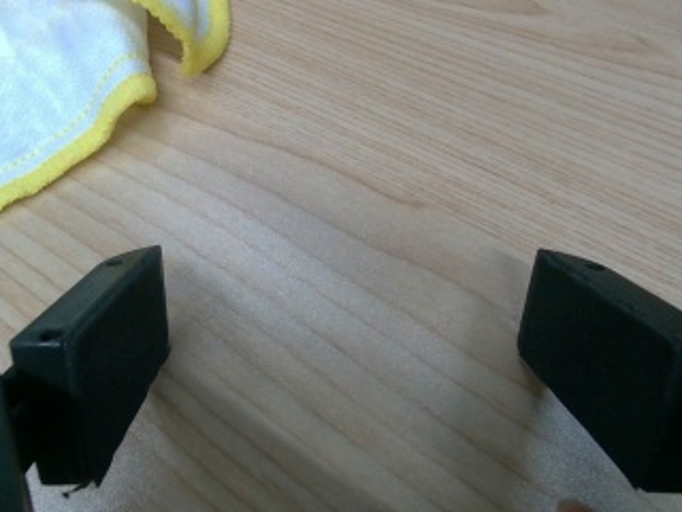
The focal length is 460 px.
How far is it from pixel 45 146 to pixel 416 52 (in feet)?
0.37

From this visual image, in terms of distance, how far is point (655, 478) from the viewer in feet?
0.23

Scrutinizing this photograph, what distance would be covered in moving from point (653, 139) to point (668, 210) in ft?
0.08

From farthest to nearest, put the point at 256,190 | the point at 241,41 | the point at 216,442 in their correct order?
the point at 241,41
the point at 256,190
the point at 216,442

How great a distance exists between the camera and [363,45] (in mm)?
149

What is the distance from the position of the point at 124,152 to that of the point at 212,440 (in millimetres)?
80

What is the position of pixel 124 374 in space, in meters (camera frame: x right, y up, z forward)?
(-0.034, -0.019, 0.070)

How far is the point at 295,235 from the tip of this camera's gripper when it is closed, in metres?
0.01

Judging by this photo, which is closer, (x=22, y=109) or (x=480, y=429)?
(x=480, y=429)

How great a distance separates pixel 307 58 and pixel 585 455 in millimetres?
127

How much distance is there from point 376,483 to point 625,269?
0.256 ft

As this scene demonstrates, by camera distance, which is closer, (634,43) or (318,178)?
(318,178)

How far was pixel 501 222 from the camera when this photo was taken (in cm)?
12.1

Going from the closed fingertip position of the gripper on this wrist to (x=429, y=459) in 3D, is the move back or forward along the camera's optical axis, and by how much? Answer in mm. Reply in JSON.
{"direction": "back", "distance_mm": 20}

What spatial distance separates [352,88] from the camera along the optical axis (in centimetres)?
14.0

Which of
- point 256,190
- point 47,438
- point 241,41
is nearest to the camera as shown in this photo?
point 47,438

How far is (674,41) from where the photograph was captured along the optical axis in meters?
0.16

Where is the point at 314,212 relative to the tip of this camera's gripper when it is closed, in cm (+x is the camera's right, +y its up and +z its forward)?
(-0.5, 1.8, 0.5)

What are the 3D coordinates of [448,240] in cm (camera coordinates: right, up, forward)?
(2.6, 0.4, 11.7)

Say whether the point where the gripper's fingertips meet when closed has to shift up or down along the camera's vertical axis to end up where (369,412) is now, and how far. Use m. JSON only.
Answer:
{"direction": "down", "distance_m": 0.026}

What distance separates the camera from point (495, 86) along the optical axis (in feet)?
0.47

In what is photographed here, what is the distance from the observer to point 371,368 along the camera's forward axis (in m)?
0.10

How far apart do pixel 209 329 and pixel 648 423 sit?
7.9 centimetres

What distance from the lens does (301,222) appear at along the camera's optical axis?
11.6 centimetres

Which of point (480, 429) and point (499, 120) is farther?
point (499, 120)

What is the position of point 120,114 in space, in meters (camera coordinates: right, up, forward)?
(-0.064, 0.041, 0.129)

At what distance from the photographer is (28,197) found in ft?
0.37
